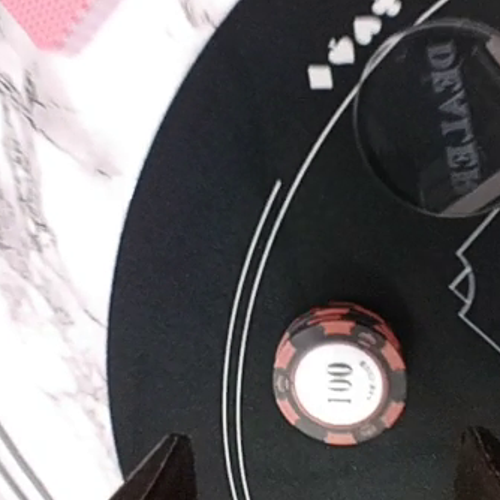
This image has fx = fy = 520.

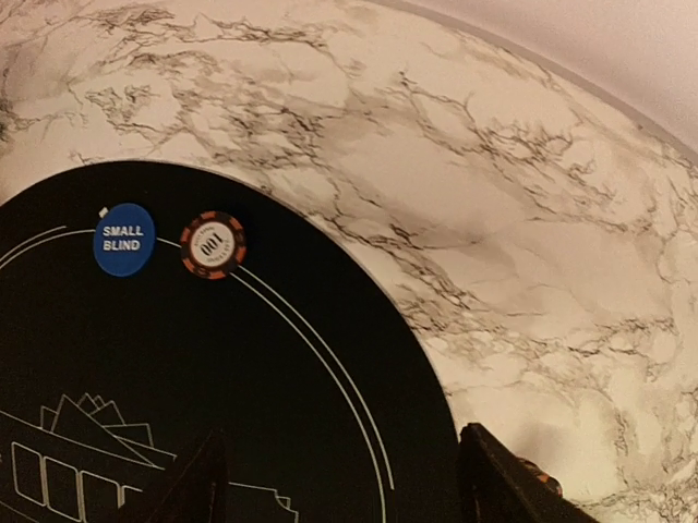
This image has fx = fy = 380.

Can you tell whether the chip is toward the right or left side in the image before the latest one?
right

